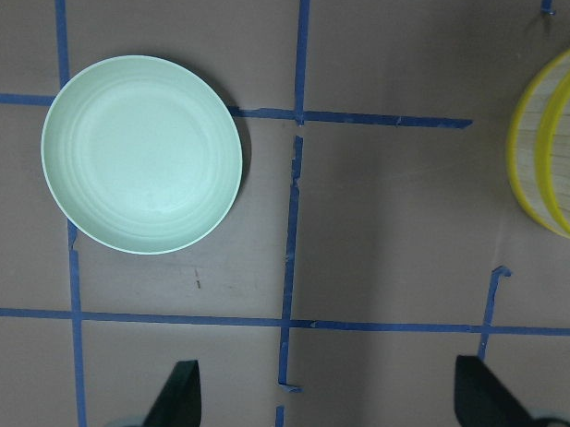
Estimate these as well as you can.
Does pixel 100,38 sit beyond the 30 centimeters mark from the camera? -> yes
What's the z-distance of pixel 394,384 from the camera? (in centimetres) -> around 52.5 centimeters
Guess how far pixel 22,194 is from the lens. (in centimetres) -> around 46.4 centimeters
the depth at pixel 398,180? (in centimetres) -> around 46.7 centimeters
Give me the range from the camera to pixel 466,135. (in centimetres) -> around 45.7 centimeters
